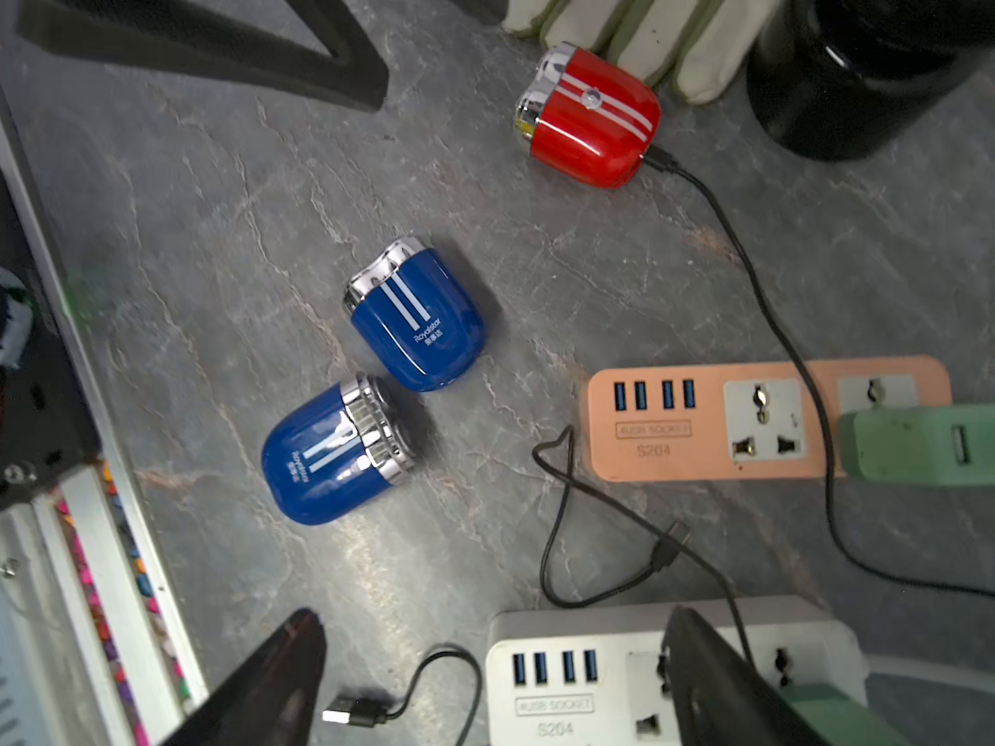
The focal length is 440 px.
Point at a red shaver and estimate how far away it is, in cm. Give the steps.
Pixel: (588, 114)
Endpoints: (528, 87), (646, 150)
Size in pixels = sqrt((646 - 528)^2 + (150 - 87)^2) = 134 px
Physical size: about 6.7 cm
Depth = focal length * physical size / size in pixels = 440 * 6.7 / 134 = 22.0 cm
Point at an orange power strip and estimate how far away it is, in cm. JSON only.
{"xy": [716, 420], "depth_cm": 20.3}
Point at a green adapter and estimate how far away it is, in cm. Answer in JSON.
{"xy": [949, 444], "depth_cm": 15.3}
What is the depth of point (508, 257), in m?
0.25
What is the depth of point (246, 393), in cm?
25.5
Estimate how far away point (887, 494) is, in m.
0.22
